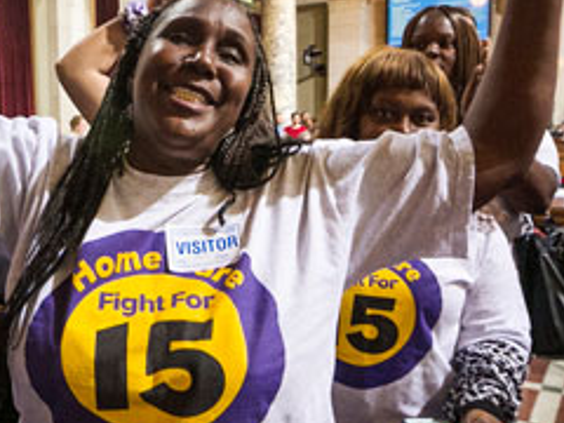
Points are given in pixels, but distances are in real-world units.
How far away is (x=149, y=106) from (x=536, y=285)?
1636 mm

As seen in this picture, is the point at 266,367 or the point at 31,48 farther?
the point at 31,48

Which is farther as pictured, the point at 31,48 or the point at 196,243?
the point at 31,48

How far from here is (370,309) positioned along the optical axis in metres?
1.40

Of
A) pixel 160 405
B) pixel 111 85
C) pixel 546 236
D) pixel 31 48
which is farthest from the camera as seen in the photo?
pixel 31 48

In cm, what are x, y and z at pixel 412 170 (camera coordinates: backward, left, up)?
(-95, -17, 6)

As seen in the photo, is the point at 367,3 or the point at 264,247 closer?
the point at 264,247

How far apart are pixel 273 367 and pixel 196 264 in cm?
17

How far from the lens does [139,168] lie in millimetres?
976

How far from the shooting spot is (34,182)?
3.01ft

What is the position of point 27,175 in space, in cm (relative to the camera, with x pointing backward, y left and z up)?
(-92, 40, 5)

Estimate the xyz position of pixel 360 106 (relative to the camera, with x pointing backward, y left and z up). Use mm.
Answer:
(-1612, -179, 264)

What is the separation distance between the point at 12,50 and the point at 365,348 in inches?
362

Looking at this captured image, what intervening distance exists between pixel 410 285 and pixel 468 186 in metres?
0.51

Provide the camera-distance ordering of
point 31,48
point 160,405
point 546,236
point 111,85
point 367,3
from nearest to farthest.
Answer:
point 160,405 → point 111,85 → point 546,236 → point 31,48 → point 367,3

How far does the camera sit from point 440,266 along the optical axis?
4.71 feet

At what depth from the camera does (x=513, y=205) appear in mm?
1262

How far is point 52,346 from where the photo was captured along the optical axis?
32.1 inches

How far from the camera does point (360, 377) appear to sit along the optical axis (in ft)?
4.56

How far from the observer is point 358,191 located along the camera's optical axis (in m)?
0.98

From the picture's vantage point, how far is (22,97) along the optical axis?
917 centimetres

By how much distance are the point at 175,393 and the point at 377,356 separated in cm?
64

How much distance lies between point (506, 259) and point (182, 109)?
0.94m
